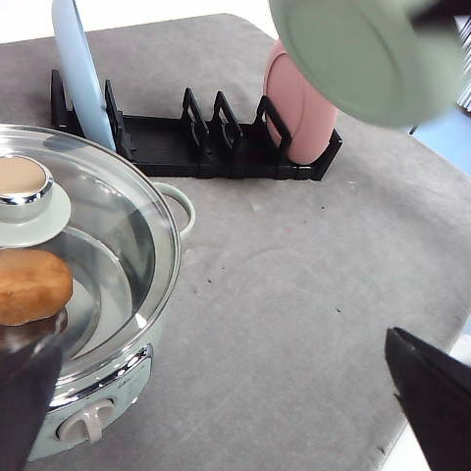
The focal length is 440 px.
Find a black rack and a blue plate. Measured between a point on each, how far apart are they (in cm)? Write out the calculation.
Black rack: at (198, 147), depth ≈ 64.6 cm
Blue plate: at (80, 69), depth ≈ 46.7 cm
Gap in the image plane ≈ 11.9 cm
Depth gap = 64.6 − 46.7 = 17.9 cm
Distance = √(gap in the image plane² + depth gap²) = √(11.9² + 17.9²) = 21.5 cm
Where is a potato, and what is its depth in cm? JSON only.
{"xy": [7, 287], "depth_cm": 33.9}
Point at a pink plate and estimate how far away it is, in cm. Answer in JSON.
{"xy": [296, 113], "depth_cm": 62.5}
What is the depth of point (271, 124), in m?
0.70
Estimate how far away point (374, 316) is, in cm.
56.4
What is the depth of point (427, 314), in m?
0.59
